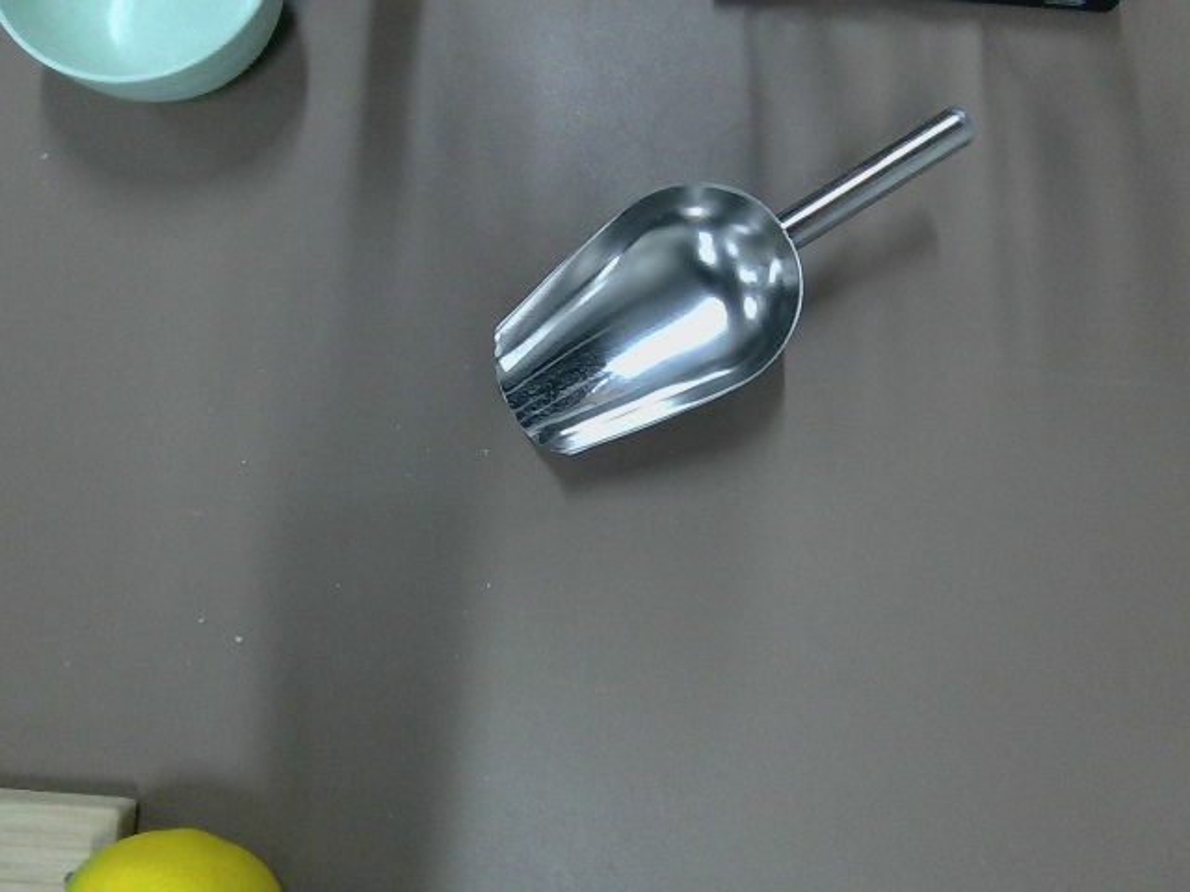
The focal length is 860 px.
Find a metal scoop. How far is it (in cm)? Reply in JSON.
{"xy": [653, 342], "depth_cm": 39.0}
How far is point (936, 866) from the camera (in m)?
0.39
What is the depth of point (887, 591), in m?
0.40
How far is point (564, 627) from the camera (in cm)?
39.9
